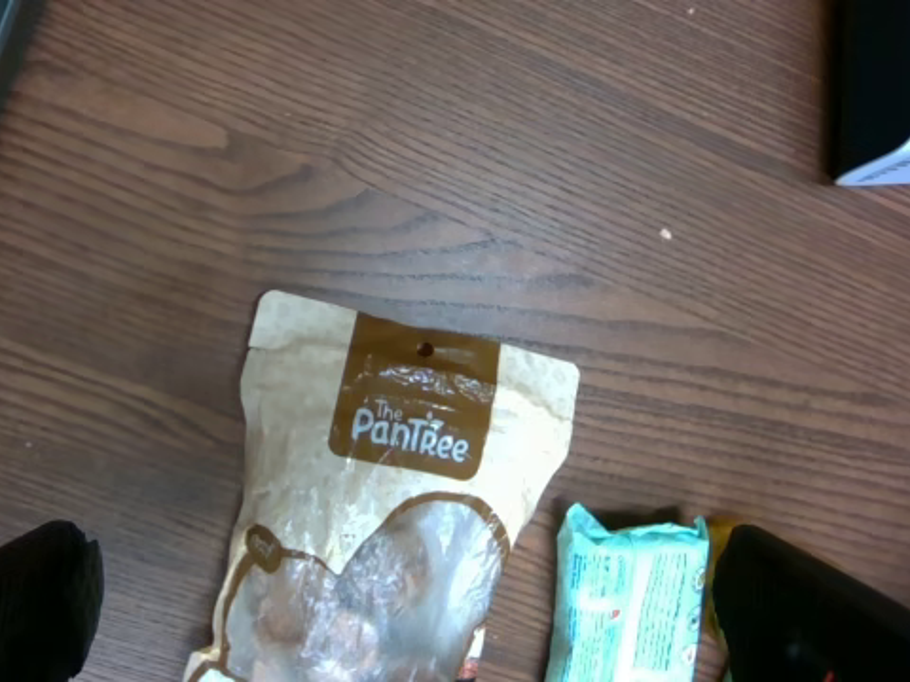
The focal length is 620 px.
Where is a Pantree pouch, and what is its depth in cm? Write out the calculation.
Position in the image: (410, 419)
Endpoints: (246, 488), (514, 539)
Apparent size = sqrt((514 - 246)^2 + (539 - 488)^2) = 273 px
Real size ≈ 12.7 cm
Distance = focal length * real size / apparent size = 620 * 12.7 / 273 = 28.8 cm
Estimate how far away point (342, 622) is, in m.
0.27
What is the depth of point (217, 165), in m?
0.28
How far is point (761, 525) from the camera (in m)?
0.33
